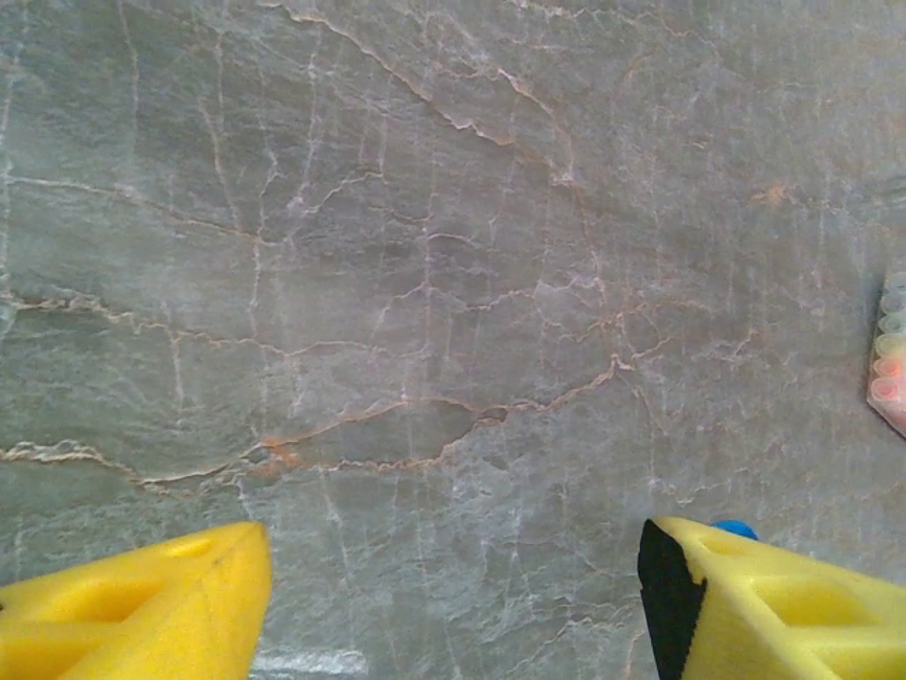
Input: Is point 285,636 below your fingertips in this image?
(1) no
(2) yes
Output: 2
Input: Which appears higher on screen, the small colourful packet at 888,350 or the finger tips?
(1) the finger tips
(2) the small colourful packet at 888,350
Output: 2
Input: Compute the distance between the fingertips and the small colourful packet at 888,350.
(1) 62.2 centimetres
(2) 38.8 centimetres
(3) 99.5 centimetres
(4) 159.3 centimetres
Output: 2
